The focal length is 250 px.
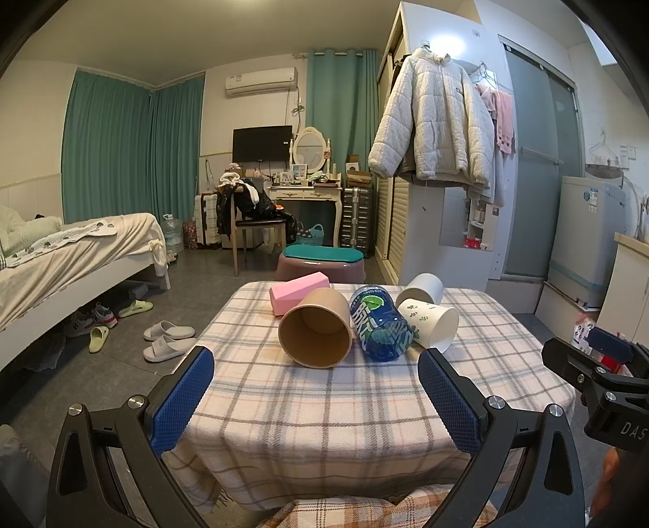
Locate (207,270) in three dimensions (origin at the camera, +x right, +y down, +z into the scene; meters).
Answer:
(-0.976, -0.066, 2.104)

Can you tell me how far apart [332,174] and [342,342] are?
8.249ft

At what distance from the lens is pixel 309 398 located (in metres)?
0.25

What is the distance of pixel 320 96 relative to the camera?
92.60 inches

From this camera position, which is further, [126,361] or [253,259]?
[253,259]

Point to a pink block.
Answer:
(298, 291)

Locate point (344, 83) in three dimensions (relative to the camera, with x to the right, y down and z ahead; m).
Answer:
(0.335, -2.270, 2.256)

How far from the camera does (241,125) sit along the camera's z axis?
2.57m

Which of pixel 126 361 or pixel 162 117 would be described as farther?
pixel 162 117

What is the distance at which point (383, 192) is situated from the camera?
2251mm

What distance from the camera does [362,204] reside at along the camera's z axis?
2.36 meters

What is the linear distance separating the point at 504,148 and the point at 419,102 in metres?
0.59

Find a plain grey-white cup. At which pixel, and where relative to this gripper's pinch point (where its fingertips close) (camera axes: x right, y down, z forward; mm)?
(422, 288), offset (170, -19, 242)

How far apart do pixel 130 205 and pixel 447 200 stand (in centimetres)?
369.5

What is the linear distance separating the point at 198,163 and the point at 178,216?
805 mm

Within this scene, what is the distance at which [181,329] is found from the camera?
46.16 inches

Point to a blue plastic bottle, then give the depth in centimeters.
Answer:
[379, 325], 29.0 centimeters

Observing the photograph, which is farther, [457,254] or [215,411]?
[457,254]

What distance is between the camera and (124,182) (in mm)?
2470

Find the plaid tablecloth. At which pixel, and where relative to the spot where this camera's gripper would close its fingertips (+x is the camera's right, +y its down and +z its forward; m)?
(325, 406), offset (0.010, 0.103, 0.112)

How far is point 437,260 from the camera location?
52.17 inches
